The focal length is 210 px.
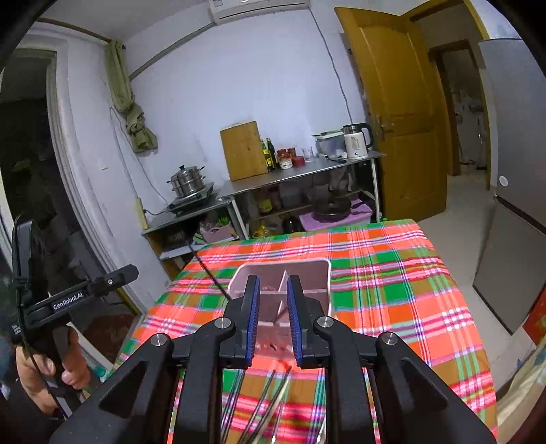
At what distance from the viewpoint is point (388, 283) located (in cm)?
36.9

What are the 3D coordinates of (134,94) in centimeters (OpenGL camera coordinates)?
(-125.4, 123.7, -131.8)

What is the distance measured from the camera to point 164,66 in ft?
4.141

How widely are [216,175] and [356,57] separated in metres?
1.504

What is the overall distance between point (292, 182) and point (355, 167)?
57.7cm

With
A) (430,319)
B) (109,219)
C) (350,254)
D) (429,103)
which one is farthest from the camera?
(429,103)

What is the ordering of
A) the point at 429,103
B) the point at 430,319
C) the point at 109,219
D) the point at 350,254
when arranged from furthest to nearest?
1. the point at 429,103
2. the point at 109,219
3. the point at 350,254
4. the point at 430,319

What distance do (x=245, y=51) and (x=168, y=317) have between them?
189.9 cm

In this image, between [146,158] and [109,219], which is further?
[146,158]

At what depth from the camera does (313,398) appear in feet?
0.751

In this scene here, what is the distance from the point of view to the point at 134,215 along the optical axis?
131.9 centimetres

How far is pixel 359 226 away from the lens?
61.4 cm

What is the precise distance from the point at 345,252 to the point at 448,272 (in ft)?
0.890

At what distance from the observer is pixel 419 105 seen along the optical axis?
118.1 cm

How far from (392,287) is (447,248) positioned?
144.0cm

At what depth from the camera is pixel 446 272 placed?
0.322 metres

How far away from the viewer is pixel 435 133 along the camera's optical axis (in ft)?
4.208

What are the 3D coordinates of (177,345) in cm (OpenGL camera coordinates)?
(-3.8, -4.7, -6.9)

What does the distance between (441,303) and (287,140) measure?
1627mm

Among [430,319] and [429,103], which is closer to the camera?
[430,319]

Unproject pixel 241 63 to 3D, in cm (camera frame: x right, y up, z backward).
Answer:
(-24.6, 137.3, -133.4)

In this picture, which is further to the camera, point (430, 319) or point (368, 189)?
point (368, 189)

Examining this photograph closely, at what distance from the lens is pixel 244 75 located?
138.5 cm
